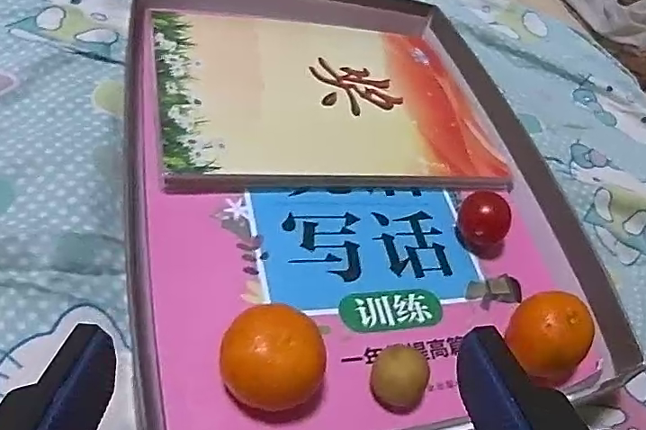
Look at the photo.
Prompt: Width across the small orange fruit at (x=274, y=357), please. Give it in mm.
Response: 36 mm

